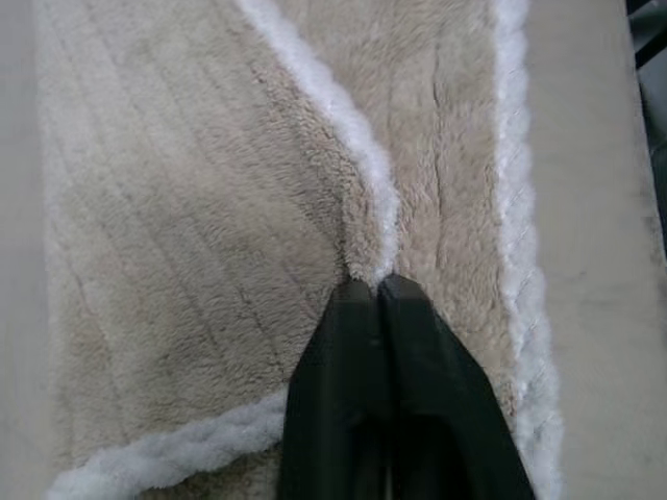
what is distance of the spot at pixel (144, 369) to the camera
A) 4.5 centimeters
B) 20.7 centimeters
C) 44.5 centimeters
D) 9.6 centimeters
D
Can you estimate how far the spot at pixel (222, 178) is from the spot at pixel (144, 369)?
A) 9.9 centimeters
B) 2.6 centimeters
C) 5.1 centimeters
C
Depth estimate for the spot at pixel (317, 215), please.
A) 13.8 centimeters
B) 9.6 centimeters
B
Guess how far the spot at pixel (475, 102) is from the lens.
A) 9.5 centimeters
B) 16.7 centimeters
A
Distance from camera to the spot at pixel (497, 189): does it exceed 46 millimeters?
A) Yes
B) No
A
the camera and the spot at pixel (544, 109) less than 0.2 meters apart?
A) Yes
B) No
A
